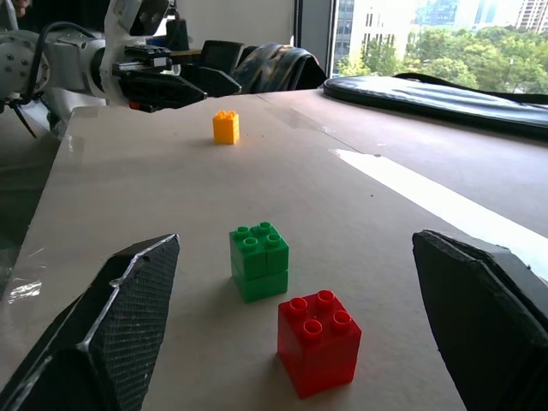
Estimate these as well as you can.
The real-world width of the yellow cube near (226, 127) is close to 3.8 cm.
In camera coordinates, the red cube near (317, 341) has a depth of 15.3 cm.
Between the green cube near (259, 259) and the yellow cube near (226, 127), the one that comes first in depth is the green cube.
